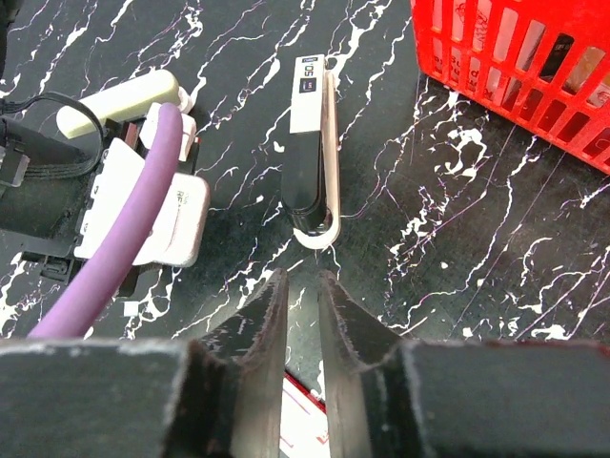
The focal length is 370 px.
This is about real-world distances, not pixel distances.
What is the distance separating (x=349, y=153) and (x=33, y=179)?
21.3 cm

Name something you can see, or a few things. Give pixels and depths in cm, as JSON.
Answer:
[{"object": "stapler", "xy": [310, 144], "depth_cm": 25.5}, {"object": "small box", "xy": [300, 410], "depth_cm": 26.1}, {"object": "red basket", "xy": [515, 76], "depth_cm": 22.7}, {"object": "table", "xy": [458, 239], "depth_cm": 27.4}]

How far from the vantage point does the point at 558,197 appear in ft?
0.870

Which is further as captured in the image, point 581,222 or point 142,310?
point 142,310

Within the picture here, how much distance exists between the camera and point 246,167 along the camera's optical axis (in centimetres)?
32.4

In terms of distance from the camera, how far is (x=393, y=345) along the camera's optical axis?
0.249 ft

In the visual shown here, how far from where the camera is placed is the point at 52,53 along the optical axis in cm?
40.6

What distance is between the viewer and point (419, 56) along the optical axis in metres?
0.279

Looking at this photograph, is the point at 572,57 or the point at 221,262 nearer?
the point at 572,57

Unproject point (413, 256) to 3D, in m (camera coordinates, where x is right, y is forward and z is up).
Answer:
(0.078, 0.278, -0.017)

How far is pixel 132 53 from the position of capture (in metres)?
0.381

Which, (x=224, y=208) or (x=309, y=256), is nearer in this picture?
(x=309, y=256)

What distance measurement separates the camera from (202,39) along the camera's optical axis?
36.6cm

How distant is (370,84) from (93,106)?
0.233 meters

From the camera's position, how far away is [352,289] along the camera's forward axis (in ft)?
0.927

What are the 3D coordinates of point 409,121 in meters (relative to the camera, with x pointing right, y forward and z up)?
(0.081, 0.302, 0.090)

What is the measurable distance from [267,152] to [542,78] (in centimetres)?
20.4

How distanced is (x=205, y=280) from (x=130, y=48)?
0.262m
